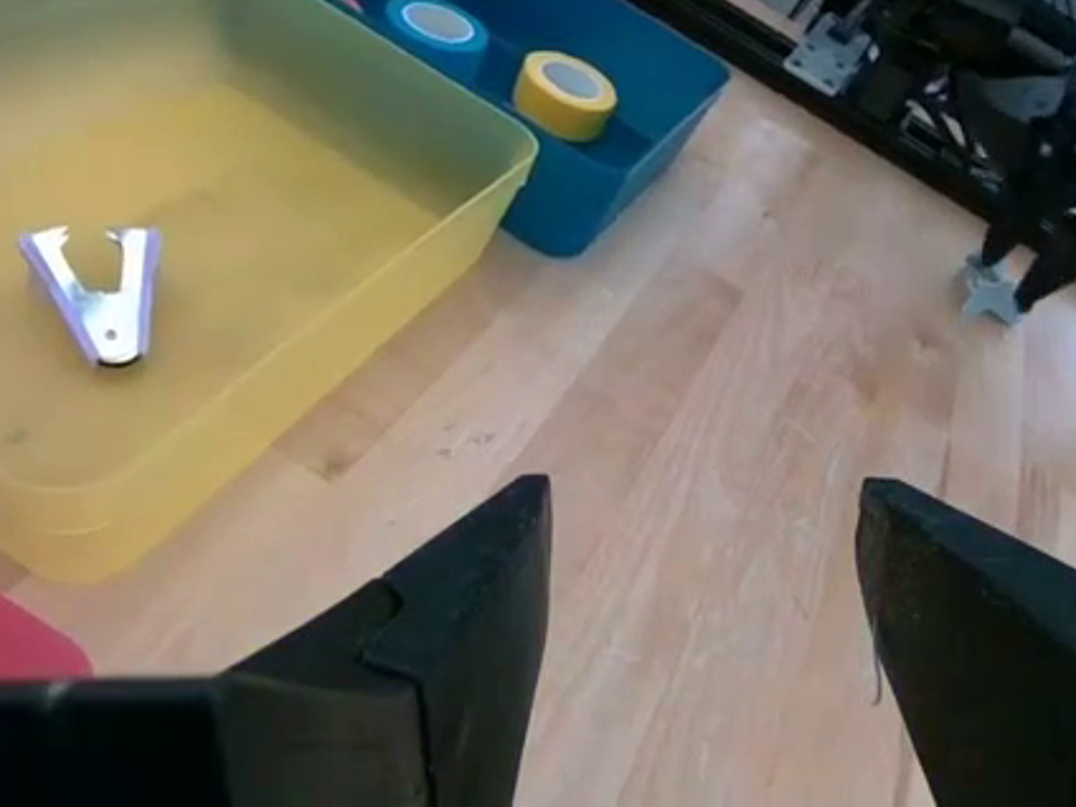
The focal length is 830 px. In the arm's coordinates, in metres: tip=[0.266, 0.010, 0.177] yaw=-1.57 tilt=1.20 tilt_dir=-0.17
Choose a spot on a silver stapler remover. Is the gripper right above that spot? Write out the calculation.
Silver stapler remover: pixel (112, 326)
Spot straight below the gripper: below the image
Offset right in the image: about -0.135 m
Offset up in the image: about 0.151 m
Image right, in the arm's axes = (cos(yaw), sin(yaw)) = (cos(-1.57), sin(-1.57)) = (0.001, -1.000)
Image up, in the arm's axes = (-sin(yaw), cos(yaw)) = (1.000, 0.001)
Move = offset right * image right + offset up * image up = -0.135 * (0.001, -1.000) + 0.151 * (1.000, 0.001) = (0.151, 0.135) m
New position = tip + move = (0.266, 0.010) + (0.151, 0.135) = (0.417, 0.145) m
Length of the move = sqrt(0.151^2 + 0.135^2) = 0.203 m
Lined up (within 0.02 m)? 0.203 >= 0.02, so no
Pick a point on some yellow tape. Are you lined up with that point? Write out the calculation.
Yellow tape: pixel (562, 90)
Spot straight below the gripper: below the image
Offset right in the image: about 0.008 m
Offset up in the image: about 0.406 m
Image right, in the arm's axes = (cos(yaw), sin(yaw)) = (cos(-1.57), sin(-1.57)) = (0.001, -1.000)
Image up, in the arm's axes = (-sin(yaw), cos(yaw)) = (1.000, 0.001)
Move = offset right * image right + offset up * image up = 0.008 * (0.001, -1.000) + 0.406 * (1.000, 0.001) = (0.406, -0.008) m
New position = tip + move = (0.266, 0.010) + (0.406, -0.008) = (0.672, 0.002) m
Length of the move = sqrt(0.406^2 + (-0.008)^2) = 0.406 m
Lined up (within 0.02 m)? 0.406 >= 0.02, so no
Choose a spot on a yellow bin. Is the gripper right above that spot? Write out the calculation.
Yellow bin: pixel (491, 148)
Spot straight below the gripper: below the image
Offset right in the image: about -0.026 m
Offset up in the image: about 0.283 m
Image right, in the arm's axes = (cos(yaw), sin(yaw)) = (cos(-1.57), sin(-1.57)) = (0.001, -1.000)
Image up, in the arm's axes = (-sin(yaw), cos(yaw)) = (1.000, 0.001)
Move = offset right * image right + offset up * image up = -0.026 * (0.001, -1.000) + 0.283 * (1.000, 0.001) = (0.283, 0.026) m
New position = tip + move = (0.266, 0.010) + (0.283, 0.026) = (0.549, 0.036) m
Length of the move = sqrt(0.283^2 + 0.026^2) = 0.284 m
Lined up (within 0.02 m)? 0.284 >= 0.02, so no
